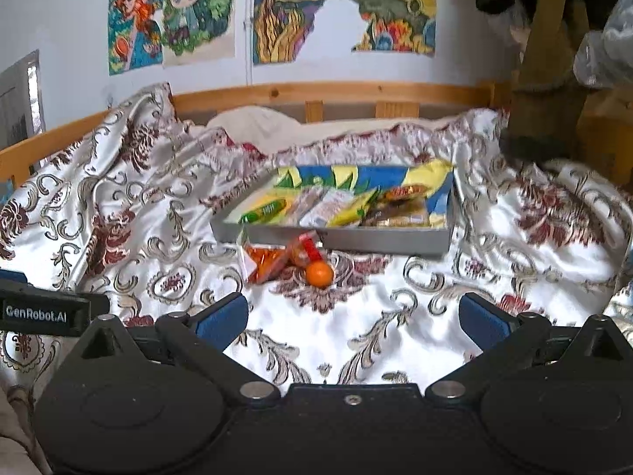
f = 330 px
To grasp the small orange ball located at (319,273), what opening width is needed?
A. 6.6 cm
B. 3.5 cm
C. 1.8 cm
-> B
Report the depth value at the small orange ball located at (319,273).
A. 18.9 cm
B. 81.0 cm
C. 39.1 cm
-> C
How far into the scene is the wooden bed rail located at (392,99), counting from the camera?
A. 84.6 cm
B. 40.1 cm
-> A
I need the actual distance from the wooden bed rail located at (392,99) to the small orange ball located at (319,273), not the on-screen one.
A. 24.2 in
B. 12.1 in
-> A
